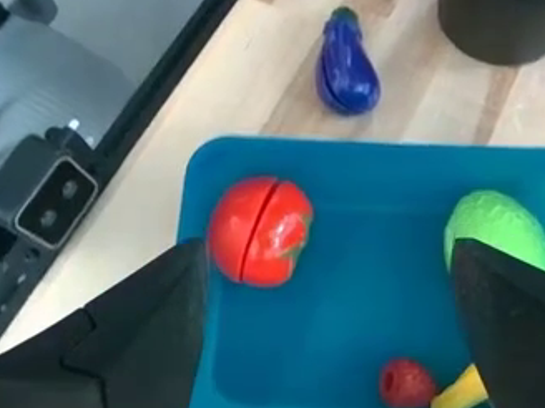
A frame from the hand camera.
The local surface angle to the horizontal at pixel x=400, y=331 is 1 degree.
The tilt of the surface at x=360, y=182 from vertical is 2 degrees.
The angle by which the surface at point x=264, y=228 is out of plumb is 69 degrees.
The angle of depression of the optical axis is 70 degrees.
